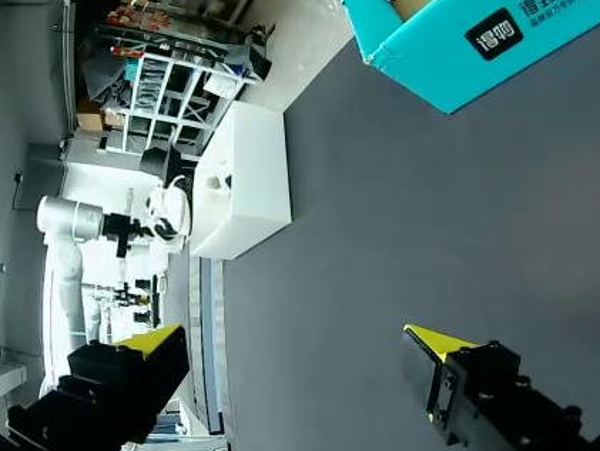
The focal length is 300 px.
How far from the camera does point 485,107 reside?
0.296 metres

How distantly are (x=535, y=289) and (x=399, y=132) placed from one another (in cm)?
29.1

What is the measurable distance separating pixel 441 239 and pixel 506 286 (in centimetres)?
10.7

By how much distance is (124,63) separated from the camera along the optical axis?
258.5 cm

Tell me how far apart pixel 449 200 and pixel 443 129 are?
97 mm

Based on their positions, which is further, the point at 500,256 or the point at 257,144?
the point at 257,144

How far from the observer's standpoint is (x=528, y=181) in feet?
0.819

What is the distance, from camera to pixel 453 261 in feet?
1.065

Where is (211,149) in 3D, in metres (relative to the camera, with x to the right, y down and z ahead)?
(-0.262, -0.226, 0.842)

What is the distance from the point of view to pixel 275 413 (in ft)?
2.052

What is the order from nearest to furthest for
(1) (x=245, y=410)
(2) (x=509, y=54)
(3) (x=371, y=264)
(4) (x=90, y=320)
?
(2) (x=509, y=54), (3) (x=371, y=264), (1) (x=245, y=410), (4) (x=90, y=320)

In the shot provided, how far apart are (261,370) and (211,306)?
53.6cm

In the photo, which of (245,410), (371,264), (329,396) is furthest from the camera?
(245,410)

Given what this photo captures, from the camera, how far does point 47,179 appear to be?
11.750 feet

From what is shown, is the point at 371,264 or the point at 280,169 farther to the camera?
the point at 280,169

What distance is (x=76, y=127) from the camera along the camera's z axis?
394.2 cm

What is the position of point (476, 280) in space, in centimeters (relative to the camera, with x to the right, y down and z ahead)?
(20.2, 6.3, 29.5)

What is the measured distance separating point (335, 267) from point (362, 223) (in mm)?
95

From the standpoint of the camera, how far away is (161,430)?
2627 mm

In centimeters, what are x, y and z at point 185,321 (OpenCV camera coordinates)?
(-63.9, 54.3, 153.8)

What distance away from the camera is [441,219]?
13.69 inches

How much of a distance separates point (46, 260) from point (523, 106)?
5223 millimetres
